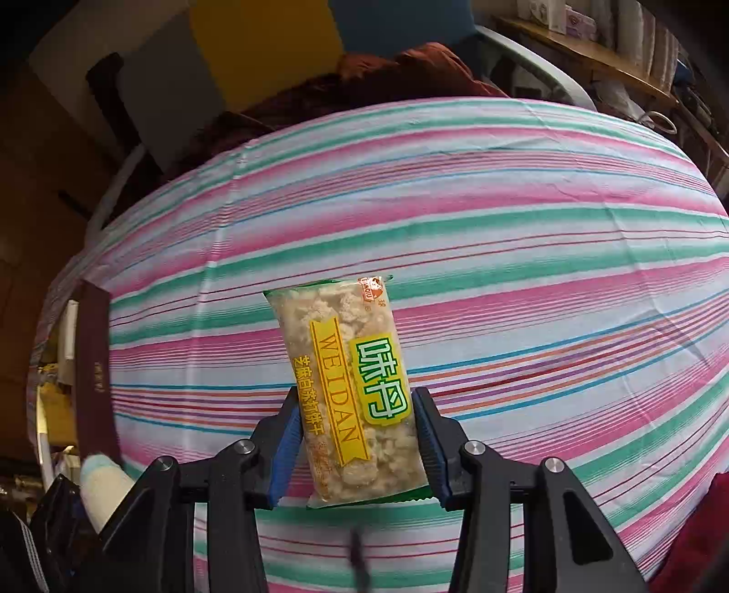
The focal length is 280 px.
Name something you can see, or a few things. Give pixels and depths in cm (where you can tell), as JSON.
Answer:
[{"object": "snack packet", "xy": [351, 388], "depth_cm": 10.0}, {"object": "dark red blanket", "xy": [401, 78]}]

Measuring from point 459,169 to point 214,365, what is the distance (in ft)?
0.792

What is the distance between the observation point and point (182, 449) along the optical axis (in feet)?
0.523

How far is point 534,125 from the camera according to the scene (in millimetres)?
197

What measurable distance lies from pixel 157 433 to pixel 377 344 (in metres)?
0.199

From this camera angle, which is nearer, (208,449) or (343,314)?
(343,314)

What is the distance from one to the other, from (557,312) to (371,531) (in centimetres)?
16.5

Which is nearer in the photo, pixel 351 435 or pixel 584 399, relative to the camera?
pixel 351 435

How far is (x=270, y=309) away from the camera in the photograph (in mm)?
184

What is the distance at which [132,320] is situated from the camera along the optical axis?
0.227 meters

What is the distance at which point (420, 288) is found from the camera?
16.4 centimetres

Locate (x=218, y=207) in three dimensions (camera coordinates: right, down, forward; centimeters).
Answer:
(-14.2, -11.3, 24.5)

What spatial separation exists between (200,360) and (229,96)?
85.0 cm

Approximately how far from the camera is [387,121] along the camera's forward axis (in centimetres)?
23.7

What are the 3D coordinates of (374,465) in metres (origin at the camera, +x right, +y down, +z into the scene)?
(0.006, 0.054, 0.093)

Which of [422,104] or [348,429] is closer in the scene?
[348,429]

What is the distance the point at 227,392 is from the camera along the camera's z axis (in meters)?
0.170

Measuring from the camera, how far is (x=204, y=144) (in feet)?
1.530
